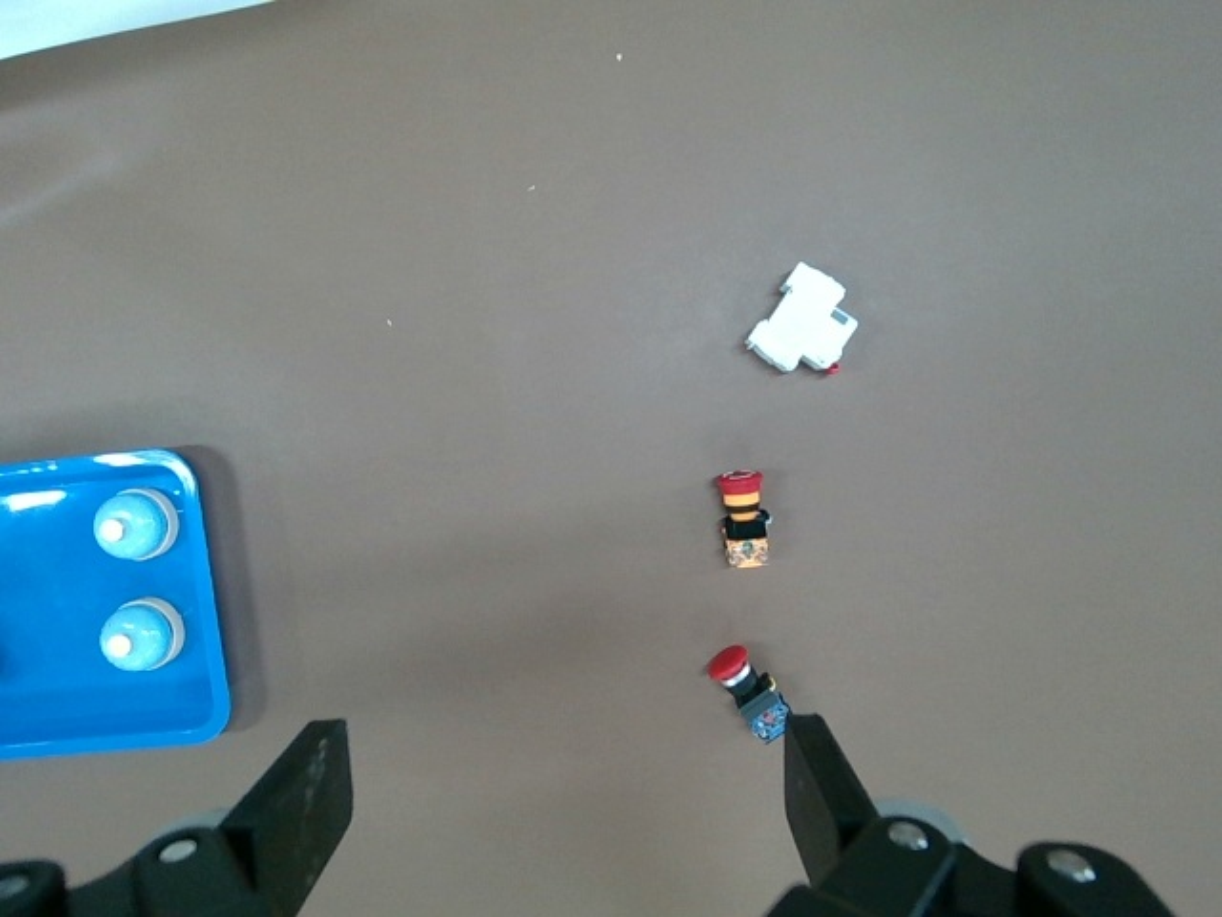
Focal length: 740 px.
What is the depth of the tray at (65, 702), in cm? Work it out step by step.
True span ≈ 26.8 cm
Edges: (93, 458), (117, 749)
Apparent span = √((117 - 93)² + (749 - 458)²) = 292 px
Depth = focal length × true span / apparent span = 740 × 26.8 / 292 = 67.9 cm
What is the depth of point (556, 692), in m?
0.657
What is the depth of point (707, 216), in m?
0.613
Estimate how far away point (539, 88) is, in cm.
61.3
